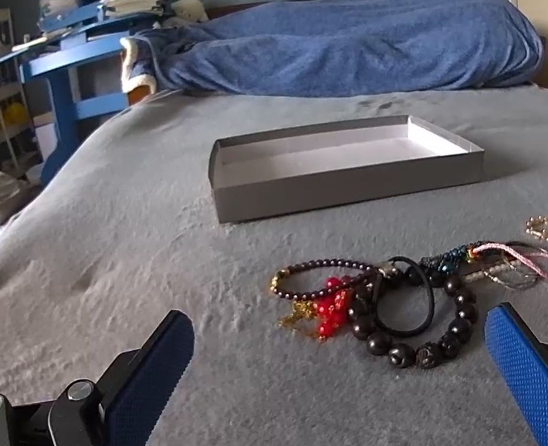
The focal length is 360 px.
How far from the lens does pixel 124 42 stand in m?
0.981

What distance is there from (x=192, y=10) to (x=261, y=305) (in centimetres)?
172.3

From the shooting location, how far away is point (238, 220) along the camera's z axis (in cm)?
33.9

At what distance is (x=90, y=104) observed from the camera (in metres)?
1.736

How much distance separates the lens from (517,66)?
869 mm

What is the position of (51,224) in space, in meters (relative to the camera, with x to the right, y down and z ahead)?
(-0.264, 0.004, 0.370)

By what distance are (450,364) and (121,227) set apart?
326 millimetres

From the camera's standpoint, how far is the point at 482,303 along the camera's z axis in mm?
200

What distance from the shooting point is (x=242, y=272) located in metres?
0.273

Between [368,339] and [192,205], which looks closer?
[368,339]

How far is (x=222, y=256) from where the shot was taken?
11.60 inches

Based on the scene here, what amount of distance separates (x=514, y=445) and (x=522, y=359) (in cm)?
8.2

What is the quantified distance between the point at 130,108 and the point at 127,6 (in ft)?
2.145

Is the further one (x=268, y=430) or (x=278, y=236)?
(x=278, y=236)

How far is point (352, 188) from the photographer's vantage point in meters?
0.337

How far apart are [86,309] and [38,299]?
58 millimetres

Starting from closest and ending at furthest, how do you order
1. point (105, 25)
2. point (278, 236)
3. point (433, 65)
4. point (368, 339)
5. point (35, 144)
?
point (368, 339)
point (278, 236)
point (433, 65)
point (105, 25)
point (35, 144)

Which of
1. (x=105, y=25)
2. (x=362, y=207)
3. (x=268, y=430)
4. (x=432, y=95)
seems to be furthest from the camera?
(x=105, y=25)

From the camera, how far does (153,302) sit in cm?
25.0

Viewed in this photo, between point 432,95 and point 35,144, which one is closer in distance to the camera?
point 432,95

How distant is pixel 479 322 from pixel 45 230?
42.5cm

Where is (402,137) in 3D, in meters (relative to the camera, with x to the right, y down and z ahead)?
(0.190, -0.128, 0.508)

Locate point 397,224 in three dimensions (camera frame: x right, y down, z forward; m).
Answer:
(0.108, 0.001, 0.305)
